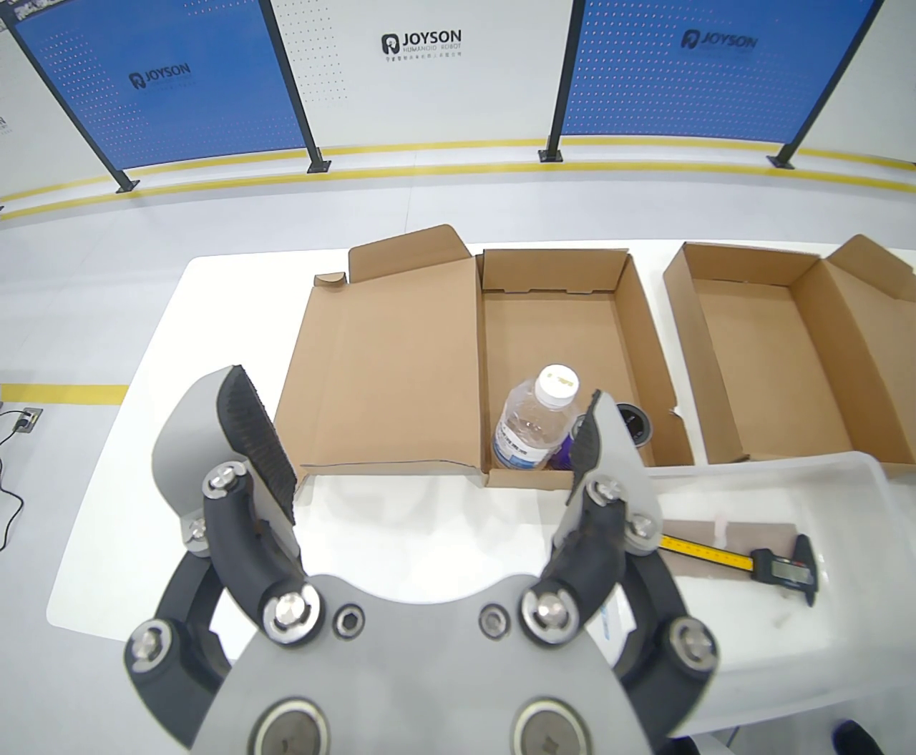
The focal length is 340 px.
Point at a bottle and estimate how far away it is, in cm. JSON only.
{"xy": [539, 412], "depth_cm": 28.5}
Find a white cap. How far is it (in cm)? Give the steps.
Location: (558, 384)
Opposite edges: (546, 406), (566, 366)
Apparent size = sqrt((566 - 546)**2 + (406 - 366)**2) = 45 px
Real size ~ 3.5 cm
Distance = focal length * real size / apparent size = 340 * 3.5 / 45 = 26.4 cm
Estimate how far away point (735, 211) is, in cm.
176.1
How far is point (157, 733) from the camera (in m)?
0.86
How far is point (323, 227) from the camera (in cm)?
189.9
